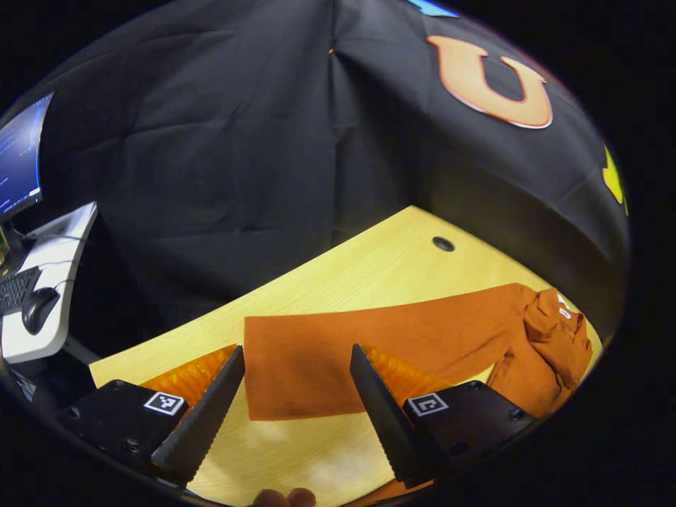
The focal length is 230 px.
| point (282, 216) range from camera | 58 cm. |
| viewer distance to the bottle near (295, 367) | No bottle visible. |
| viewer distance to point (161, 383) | 7 cm. |
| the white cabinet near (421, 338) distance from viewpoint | No white cabinet visible. |
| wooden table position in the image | (362, 267) |
